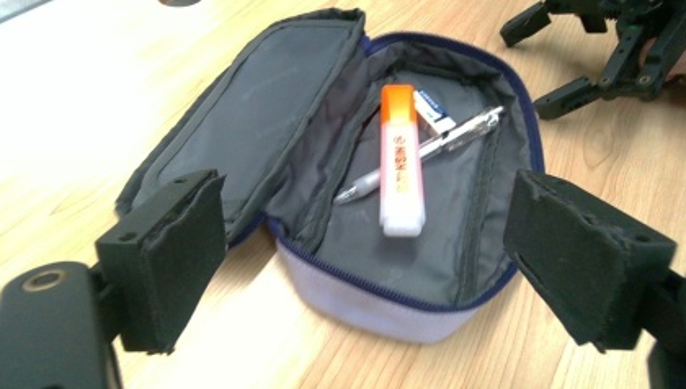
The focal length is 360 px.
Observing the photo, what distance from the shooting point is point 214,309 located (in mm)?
199

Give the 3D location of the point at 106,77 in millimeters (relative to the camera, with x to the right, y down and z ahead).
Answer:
(-196, -97, 292)

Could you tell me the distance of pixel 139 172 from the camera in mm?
227

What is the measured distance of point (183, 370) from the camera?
18.2 cm

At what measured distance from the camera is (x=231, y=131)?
0.762 feet

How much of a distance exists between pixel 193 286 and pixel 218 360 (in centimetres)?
12.3

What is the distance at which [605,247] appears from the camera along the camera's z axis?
0.070 m

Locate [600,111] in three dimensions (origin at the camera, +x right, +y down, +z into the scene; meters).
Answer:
(0.220, -0.071, 0.301)

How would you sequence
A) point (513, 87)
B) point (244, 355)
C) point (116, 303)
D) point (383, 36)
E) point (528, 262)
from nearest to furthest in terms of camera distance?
point (116, 303) → point (528, 262) → point (244, 355) → point (513, 87) → point (383, 36)

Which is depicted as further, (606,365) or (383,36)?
(383,36)

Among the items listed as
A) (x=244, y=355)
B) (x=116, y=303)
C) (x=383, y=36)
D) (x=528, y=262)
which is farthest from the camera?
(x=383, y=36)

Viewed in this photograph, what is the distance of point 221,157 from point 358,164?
91mm

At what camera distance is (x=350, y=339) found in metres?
0.194

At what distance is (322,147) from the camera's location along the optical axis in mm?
241

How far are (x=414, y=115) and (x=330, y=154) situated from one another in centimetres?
6.3

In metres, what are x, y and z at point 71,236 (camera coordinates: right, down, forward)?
(-0.168, 0.026, 0.217)

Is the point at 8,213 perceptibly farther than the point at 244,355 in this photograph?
Yes

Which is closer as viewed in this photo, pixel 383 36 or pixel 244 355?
pixel 244 355

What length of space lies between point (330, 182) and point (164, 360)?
0.455 ft

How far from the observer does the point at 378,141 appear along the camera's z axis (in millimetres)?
259

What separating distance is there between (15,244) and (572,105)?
0.389 meters

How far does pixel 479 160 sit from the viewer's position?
24.9cm

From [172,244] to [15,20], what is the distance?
39.8 centimetres
